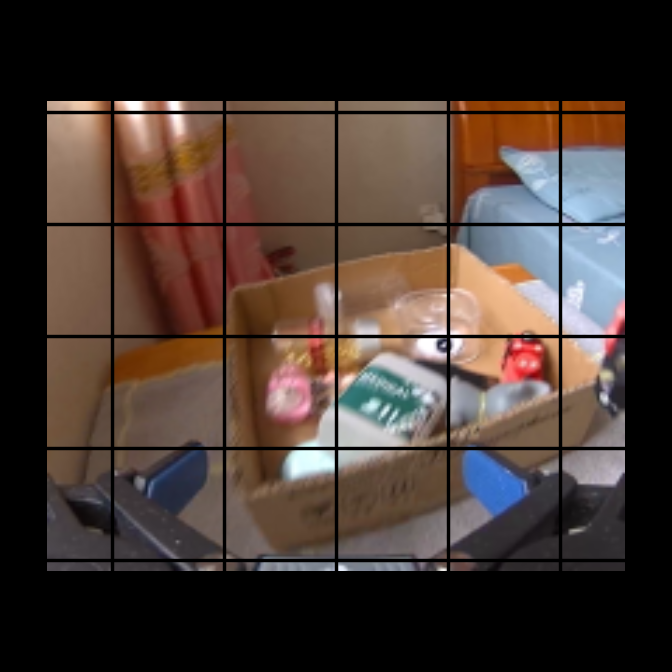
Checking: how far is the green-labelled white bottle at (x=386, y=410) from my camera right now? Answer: 24.5 centimetres
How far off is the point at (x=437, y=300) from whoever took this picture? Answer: 37.1 centimetres
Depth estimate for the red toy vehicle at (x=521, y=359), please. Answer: 27.8 centimetres
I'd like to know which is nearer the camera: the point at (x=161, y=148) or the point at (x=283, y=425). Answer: the point at (x=283, y=425)
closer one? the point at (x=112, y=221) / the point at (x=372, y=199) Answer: the point at (x=112, y=221)
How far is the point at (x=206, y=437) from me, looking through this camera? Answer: 32.6 centimetres
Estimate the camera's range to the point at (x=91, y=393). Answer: 37.3 centimetres
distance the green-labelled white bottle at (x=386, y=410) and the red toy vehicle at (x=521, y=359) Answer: 11.5 centimetres
